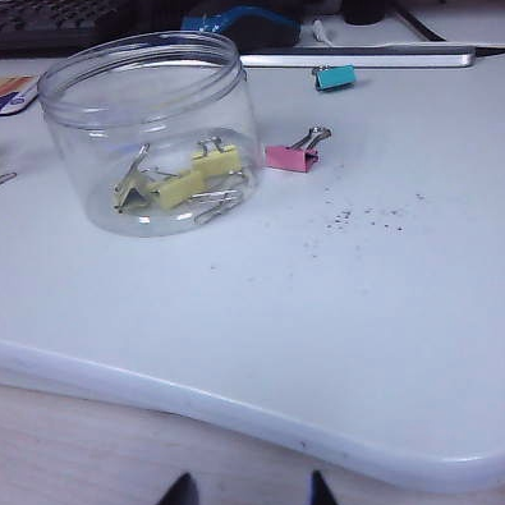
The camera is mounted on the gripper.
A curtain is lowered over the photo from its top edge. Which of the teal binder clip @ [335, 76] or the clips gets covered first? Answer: The teal binder clip
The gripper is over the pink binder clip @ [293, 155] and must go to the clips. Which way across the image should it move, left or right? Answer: Left
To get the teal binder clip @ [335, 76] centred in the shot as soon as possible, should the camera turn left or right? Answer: Right
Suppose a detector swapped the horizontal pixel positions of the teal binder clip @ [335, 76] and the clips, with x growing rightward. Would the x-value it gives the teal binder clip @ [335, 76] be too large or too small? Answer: Too small
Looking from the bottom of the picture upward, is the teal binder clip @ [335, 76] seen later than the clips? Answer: Yes
